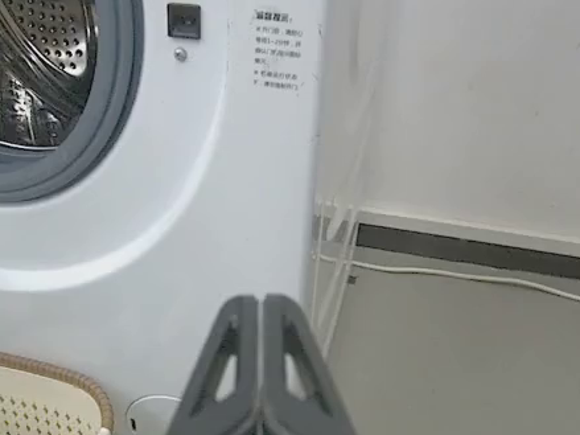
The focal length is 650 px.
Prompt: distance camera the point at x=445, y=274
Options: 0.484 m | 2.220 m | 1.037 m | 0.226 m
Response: 1.037 m

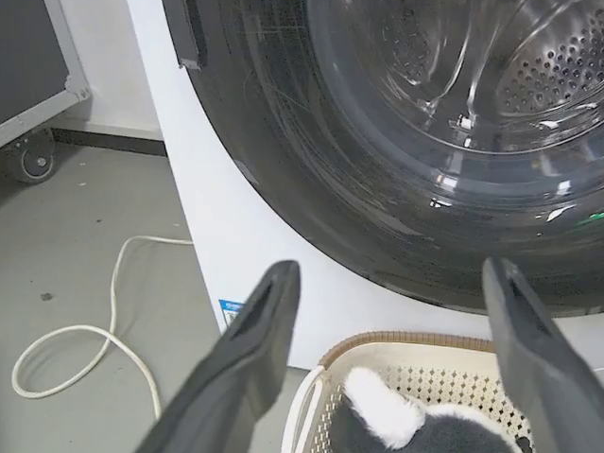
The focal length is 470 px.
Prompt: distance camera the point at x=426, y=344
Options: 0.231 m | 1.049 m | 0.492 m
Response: 0.492 m

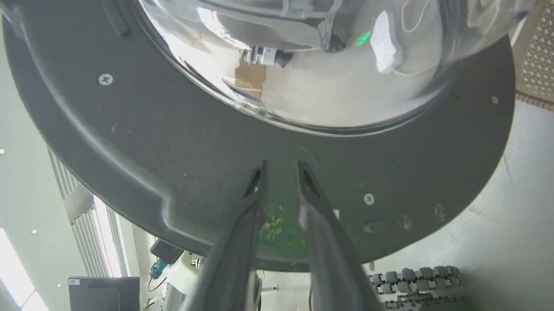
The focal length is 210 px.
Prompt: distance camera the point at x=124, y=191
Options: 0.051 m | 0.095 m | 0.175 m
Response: 0.095 m

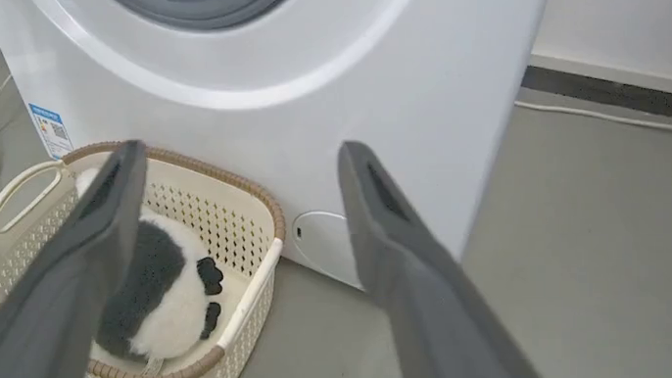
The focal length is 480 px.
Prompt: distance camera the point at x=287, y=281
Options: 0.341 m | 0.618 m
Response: 0.618 m

